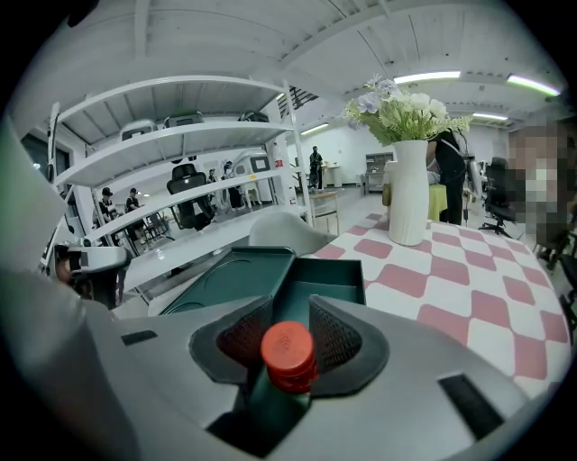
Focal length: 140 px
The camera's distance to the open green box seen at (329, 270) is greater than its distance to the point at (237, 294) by 2in.
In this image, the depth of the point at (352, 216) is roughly 104in.
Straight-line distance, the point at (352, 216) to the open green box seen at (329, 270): 107in.
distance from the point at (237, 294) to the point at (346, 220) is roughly 104in
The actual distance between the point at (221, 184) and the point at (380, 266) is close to 41in.
